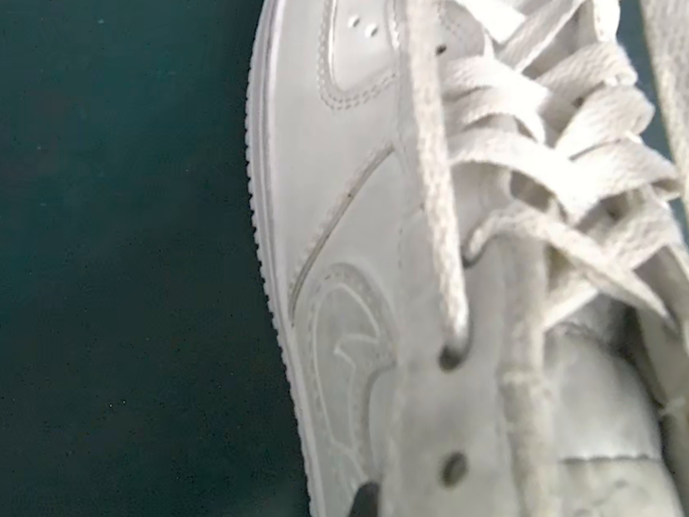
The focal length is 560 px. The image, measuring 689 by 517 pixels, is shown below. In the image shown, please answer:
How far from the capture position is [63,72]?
0.554 feet

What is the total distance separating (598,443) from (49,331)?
141mm

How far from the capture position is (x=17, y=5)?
6.65 inches

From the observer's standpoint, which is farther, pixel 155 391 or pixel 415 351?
pixel 155 391

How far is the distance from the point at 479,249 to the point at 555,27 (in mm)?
55

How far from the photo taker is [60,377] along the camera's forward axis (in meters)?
0.160

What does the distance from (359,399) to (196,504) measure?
63 millimetres

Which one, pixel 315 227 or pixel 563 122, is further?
pixel 315 227

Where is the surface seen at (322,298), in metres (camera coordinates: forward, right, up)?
(0.139, -0.004, -0.009)

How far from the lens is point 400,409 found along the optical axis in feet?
0.274

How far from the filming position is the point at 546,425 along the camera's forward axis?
0.071m

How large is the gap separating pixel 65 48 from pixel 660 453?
0.584 feet

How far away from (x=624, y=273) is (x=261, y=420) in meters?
0.114

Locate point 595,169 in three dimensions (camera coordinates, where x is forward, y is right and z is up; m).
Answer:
(0.093, 0.045, 0.015)

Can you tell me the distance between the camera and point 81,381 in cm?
16.1

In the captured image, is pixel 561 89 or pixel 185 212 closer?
pixel 561 89

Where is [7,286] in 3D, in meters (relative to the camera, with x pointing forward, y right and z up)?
(0.160, -0.088, -0.006)

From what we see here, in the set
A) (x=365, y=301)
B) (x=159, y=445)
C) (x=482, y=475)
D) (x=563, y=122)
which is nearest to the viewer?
(x=482, y=475)

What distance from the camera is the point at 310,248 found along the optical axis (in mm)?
143

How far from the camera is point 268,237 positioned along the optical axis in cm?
15.8

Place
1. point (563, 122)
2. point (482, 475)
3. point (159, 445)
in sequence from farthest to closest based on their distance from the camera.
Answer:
point (159, 445) → point (563, 122) → point (482, 475)

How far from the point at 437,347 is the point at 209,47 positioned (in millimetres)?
132

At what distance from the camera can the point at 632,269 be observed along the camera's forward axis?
0.280 ft
